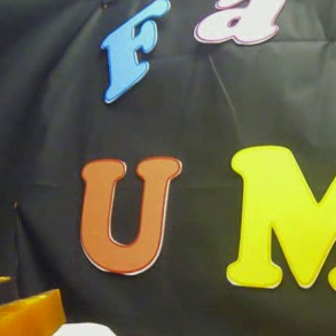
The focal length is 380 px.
real distance the spot at pixel (164, 93) to the spot at pixel (105, 240) (centimeters): 40.6
measured distance the spot at pixel (260, 168) to the spot at pixel (208, 23) (centimeters): 50.0
range to the spot at pixel (317, 326) (centimeters): 55.6
the spot at pixel (307, 186) depth estimate (centimeters): 62.8
viewer distance to the spot at pixel (105, 240) (centimeters): 88.5
camera range gap the spot at pixel (164, 93) over the spot at pixel (260, 168) (centimeters): 20.5
